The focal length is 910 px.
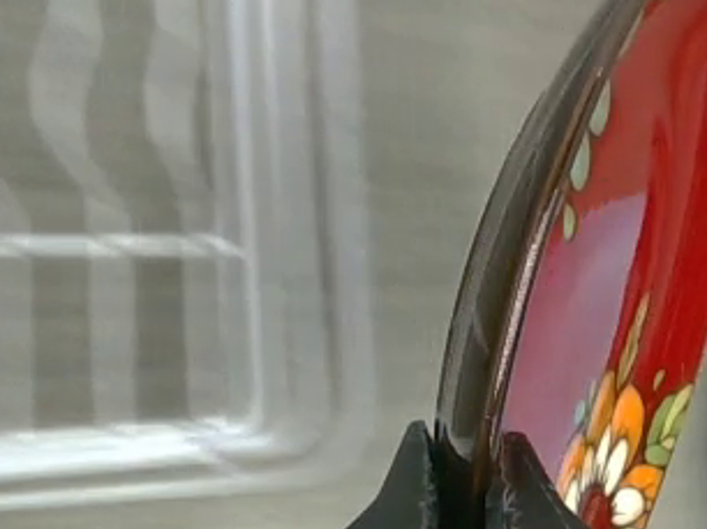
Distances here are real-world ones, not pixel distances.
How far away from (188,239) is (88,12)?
8.9cm

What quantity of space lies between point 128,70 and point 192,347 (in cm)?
10.4

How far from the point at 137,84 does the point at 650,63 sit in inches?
9.26

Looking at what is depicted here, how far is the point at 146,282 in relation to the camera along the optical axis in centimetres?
33.7

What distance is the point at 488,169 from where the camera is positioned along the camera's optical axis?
0.383 meters

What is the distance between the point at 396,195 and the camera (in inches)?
14.55

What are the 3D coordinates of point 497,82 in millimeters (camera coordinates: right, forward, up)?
(63, 393, 78)

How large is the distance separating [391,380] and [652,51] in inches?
8.65

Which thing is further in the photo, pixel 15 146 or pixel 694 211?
pixel 15 146

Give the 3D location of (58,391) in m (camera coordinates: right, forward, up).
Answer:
(-0.098, 0.322, -0.044)

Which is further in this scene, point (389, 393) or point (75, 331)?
point (389, 393)

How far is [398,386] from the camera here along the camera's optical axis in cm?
35.5

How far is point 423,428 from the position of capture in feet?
0.448

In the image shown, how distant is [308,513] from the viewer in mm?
336

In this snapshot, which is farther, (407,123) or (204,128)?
(407,123)

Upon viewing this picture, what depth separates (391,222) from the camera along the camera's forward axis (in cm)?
36.7

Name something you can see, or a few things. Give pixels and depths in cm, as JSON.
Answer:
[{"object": "plate", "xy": [638, 211], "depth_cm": 17.3}, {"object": "rack", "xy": [26, 243], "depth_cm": 32.8}]

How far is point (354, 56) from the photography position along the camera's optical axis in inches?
14.80
